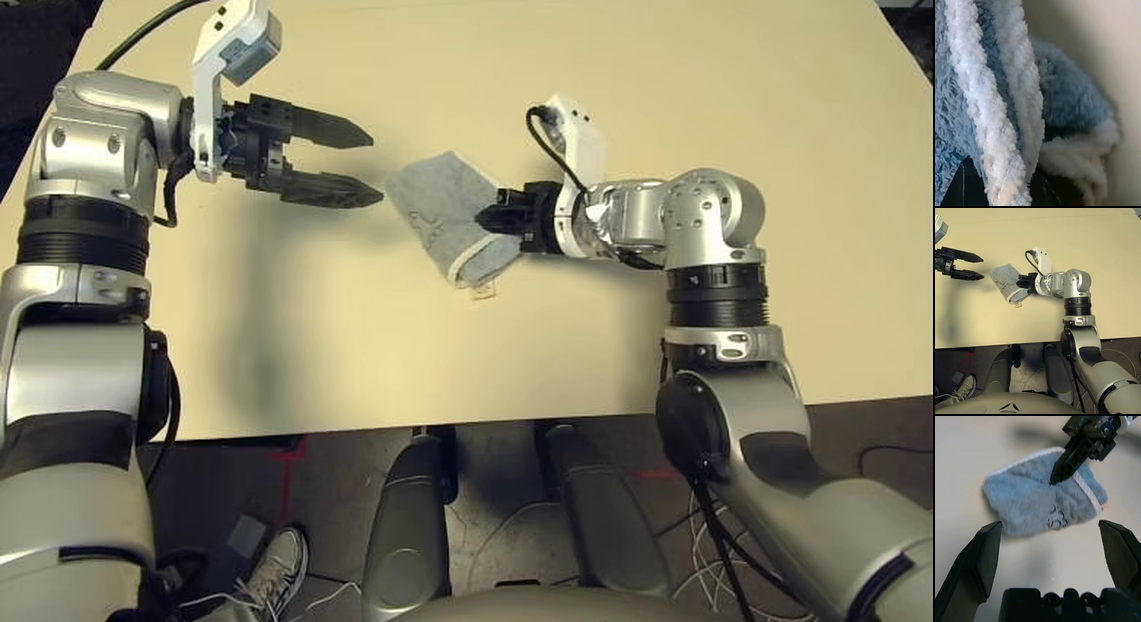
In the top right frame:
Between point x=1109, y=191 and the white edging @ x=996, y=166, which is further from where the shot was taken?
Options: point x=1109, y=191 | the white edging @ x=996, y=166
point x=1109, y=191
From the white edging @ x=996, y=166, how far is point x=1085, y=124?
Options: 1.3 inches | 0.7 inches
1.3 inches
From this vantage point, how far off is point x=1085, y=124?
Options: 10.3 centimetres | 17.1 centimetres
10.3 centimetres
